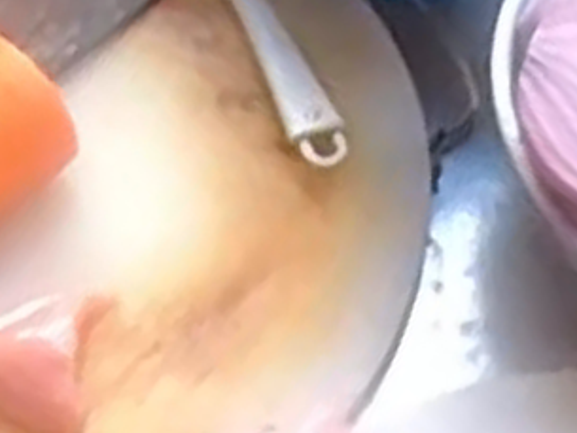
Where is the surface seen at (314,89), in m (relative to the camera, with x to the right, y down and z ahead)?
(0.011, -0.055, 0.653)

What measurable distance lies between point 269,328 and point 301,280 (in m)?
0.03

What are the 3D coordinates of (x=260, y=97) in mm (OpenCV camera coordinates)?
(-13, -54, 676)

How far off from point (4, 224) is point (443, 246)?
0.18 metres

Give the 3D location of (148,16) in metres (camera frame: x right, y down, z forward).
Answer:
(-0.065, -0.094, 0.700)

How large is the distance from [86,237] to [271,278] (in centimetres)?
7.8

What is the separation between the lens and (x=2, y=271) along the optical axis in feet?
2.00

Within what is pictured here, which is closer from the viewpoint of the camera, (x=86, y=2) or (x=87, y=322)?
(x=87, y=322)

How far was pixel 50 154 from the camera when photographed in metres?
0.64

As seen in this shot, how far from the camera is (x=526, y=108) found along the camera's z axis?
547 millimetres

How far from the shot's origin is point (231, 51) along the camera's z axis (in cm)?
68.8

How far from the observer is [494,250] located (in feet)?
2.11

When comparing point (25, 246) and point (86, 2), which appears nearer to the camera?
point (25, 246)

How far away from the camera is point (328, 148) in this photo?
25.26 inches

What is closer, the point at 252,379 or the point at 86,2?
the point at 252,379

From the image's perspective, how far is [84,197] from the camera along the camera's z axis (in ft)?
2.07

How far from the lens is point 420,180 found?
0.65m

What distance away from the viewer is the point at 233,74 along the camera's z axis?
0.68 m

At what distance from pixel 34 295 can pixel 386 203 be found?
154 millimetres

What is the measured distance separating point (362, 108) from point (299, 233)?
6.6 cm

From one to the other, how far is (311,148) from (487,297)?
0.318 ft
